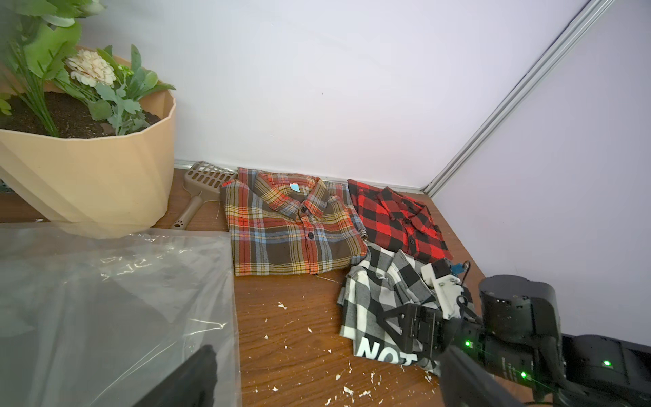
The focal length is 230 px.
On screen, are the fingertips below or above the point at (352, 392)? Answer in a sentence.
In the picture, the fingertips are above the point at (352, 392).

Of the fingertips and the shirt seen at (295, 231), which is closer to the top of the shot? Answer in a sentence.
The shirt seen at (295, 231) is nearer the top of the shot than the fingertips.

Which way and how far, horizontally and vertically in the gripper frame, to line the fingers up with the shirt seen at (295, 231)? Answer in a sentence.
It's 5.7 centimetres left and 13.2 centimetres down in the gripper's frame.

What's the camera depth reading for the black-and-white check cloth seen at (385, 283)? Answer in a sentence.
Its depth is about 46.3 centimetres.

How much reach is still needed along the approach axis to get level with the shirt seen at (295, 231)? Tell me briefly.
30.9 centimetres or so.

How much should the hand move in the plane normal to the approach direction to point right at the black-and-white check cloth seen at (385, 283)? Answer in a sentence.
Go 12.1 centimetres right and 23.6 centimetres down.

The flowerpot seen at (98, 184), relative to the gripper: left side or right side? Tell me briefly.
Left, I think.

